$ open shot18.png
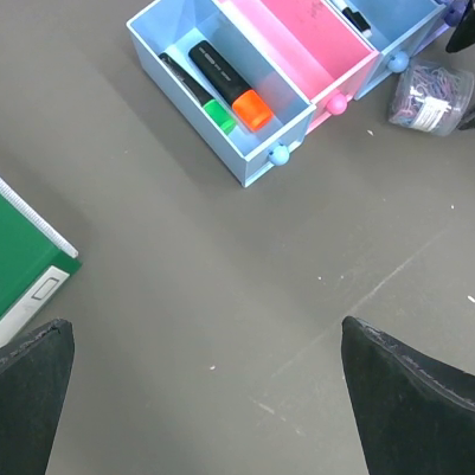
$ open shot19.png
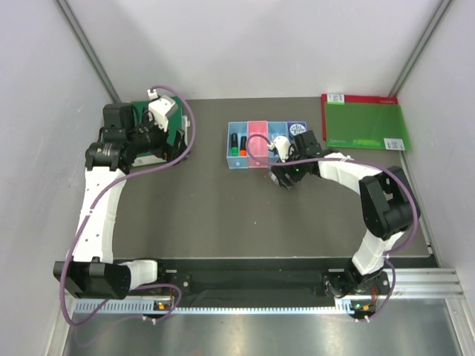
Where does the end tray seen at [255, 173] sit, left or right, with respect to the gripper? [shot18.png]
Right
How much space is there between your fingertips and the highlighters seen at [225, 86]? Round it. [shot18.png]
About 36 cm
